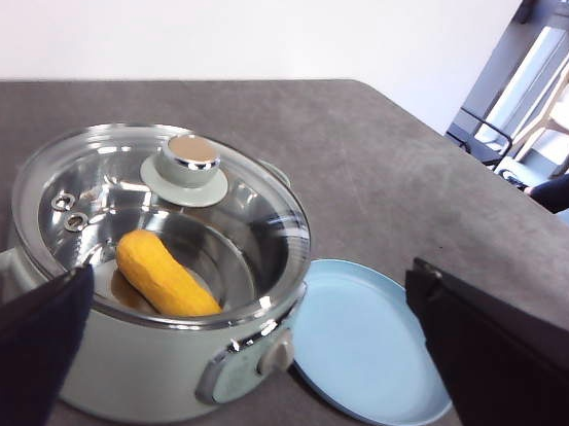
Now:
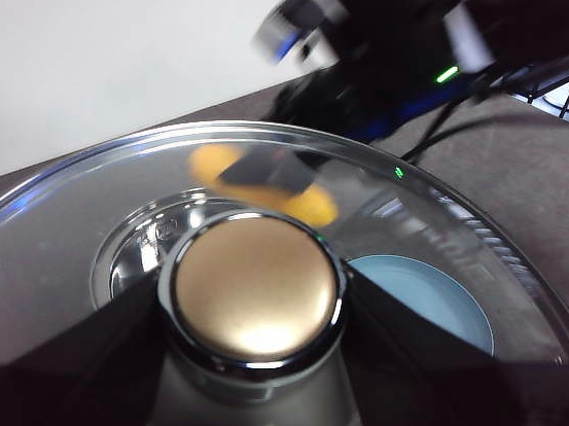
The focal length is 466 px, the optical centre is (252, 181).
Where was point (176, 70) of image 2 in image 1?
[150, 25]
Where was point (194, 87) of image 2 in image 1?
[163, 52]
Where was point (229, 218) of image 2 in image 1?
moved
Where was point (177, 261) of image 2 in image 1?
moved
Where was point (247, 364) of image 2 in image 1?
moved
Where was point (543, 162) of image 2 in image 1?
[492, 214]
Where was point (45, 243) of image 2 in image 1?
out of view
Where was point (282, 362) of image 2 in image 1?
moved
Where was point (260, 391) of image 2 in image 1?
moved
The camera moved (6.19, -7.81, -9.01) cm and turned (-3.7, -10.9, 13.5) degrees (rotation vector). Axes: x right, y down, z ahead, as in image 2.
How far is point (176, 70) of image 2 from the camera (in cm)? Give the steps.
Same point in image 1: (150, 25)
Lens distortion: small
Without the rotation = (150, 25) rotated by (3.7, 10.9, -13.5) degrees = (202, 14)
Parallax in y = 14 - 70 = -56 px
Pixels from centre = 14 - 181 = -167 px
Depth = (focal length · move down - pixels from centre · move ahead) / parallax = (466 · (-7.81) - (-167) · (-9.01)) / (-56) = (-3639.46 - 1504.67) / (-56) = -5144.13 / (-56) = 91.9 cm
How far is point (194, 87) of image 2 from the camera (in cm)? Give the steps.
Same point in image 1: (163, 52)
Lens distortion: small
Without the rotation = (163, 52) rotated by (3.7, 10.9, -13.5) degrees = (220, 37)
Parallax in y = 37 - 87 = -50 px
Pixels from centre = 37 - 181 = -144 px
Depth = (focal length · move down - pixels from centre · move ahead) / parallax = (466 · (-7.81) - (-144) · (-9.01)) / (-50) = (-3639.46 - 1297.44) / (-50) = -4936.9 / (-50) = 98.7 cm
